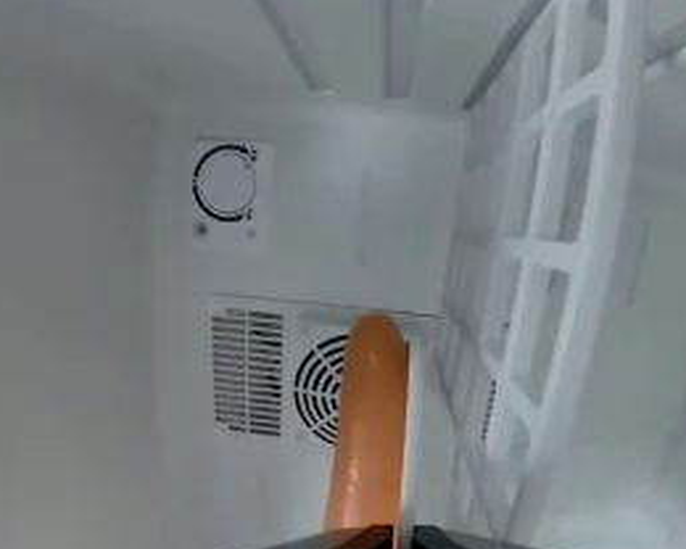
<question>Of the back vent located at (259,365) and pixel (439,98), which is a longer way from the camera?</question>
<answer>back vent located at (259,365)</answer>
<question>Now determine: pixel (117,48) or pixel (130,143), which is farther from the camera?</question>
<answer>pixel (130,143)</answer>
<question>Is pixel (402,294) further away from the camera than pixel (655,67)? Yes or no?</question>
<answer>yes</answer>
